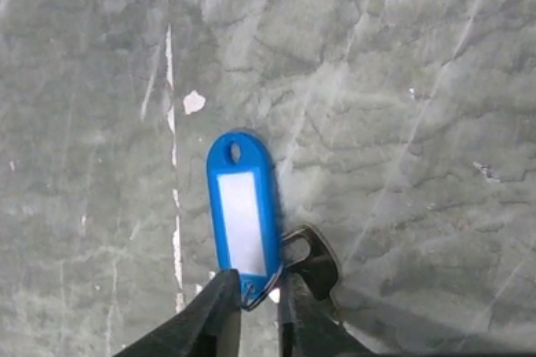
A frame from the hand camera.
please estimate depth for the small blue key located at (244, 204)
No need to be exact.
The depth is 6 inches.
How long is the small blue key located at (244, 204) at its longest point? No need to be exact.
around 2 inches
